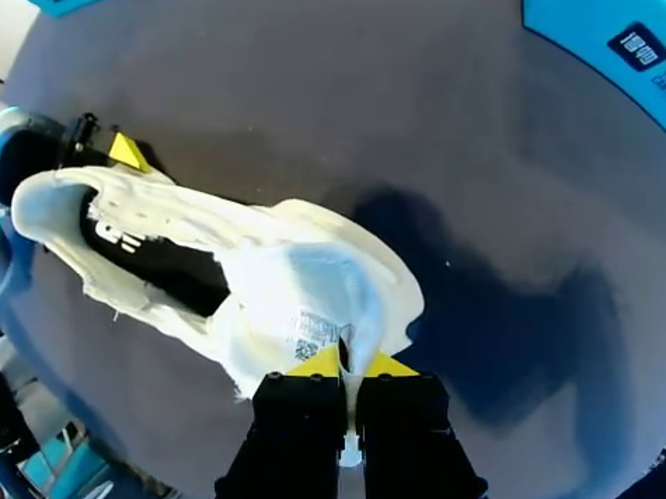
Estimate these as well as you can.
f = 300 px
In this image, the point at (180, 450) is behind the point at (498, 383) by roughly 4.0 cm.
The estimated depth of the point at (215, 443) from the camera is 24.2 cm.
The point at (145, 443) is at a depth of 25.8 cm.
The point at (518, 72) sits 18.4 cm from the camera.
